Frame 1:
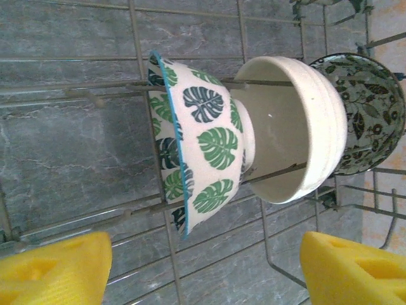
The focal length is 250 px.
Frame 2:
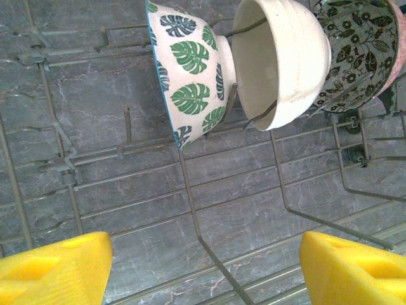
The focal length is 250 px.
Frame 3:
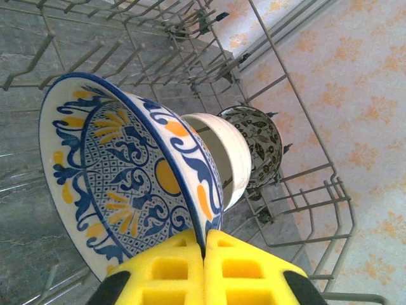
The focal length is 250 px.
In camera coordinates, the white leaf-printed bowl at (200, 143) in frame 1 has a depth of 12.0 centimetres.
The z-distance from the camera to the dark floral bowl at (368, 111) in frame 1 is 25.9 centimetres.
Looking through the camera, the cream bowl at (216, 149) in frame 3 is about 25.1 centimetres away.
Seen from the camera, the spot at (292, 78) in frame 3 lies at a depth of 59.5 centimetres.
